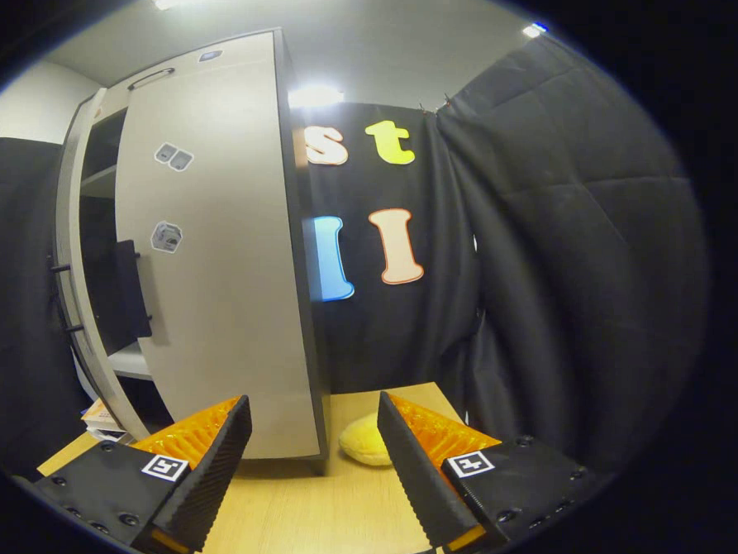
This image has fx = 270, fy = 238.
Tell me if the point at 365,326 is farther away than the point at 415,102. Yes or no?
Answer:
No.
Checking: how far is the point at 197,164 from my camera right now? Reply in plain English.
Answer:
About 0.270 m from the camera.
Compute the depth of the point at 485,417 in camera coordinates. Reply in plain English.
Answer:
It's about 0.834 m away.
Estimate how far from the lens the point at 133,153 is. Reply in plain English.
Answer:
Around 0.234 m.
